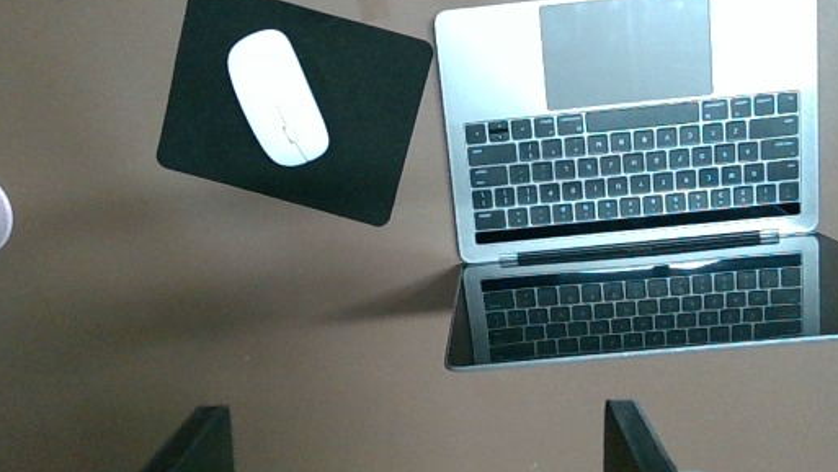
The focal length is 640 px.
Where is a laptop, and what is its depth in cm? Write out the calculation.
Location: (639, 123)
Edges: (448, 143), (815, 105)
Apparent span = sqrt((815 - 448)**2 + (143 - 105)**2) = 369 px
Physical span ~ 30.1 cm
Distance from the camera = focal length * physical span / apparent span = 640 * 30.1 / 369 = 52.2 cm
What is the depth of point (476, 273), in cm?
52.2
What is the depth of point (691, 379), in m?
0.561
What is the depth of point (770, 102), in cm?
51.2
